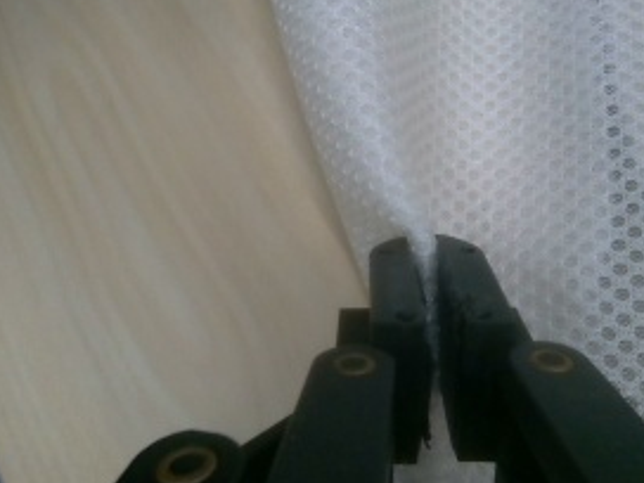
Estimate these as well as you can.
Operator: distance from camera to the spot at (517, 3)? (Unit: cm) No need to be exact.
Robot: 12 cm
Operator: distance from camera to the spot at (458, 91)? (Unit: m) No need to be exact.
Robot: 0.12 m
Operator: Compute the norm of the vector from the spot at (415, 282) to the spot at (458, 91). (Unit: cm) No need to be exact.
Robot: 6 cm
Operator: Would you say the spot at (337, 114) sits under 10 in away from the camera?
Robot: yes
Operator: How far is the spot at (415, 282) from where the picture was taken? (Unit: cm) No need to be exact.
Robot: 8 cm
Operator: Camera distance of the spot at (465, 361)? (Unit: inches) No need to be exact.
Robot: 3 in
